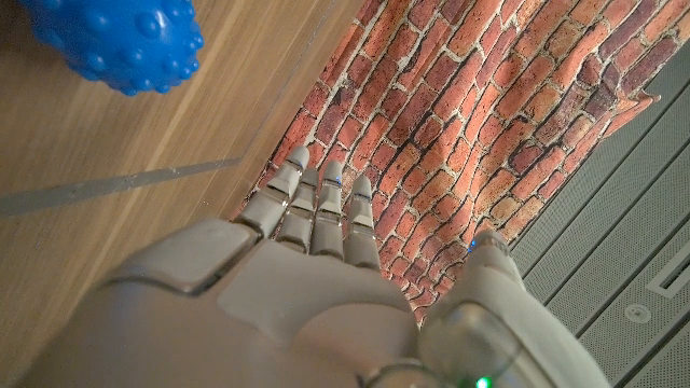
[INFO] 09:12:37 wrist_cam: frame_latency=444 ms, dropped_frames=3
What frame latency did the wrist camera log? The wrist camera logged a frame latency of 444 ms.
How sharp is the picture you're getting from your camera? Slightly soft and grainy.
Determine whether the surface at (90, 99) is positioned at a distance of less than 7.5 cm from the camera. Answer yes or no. No.
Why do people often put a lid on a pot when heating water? A lid keeps the heat and steam in, so the water boils faster.
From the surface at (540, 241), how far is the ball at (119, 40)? 188.0 cm.
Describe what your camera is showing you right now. My pale robotic hand reaches up from the bottom of the view, with a small green light near the base of the thumb. Beyond it is a wrinkled sheet printed with red bricks, next to a wood-grain surface with a bumpy blue object at the top left. Grey perforated panels fill the right side.
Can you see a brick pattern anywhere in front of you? Yes, there is a red brick pattern on what looks like a sheet of fabric.
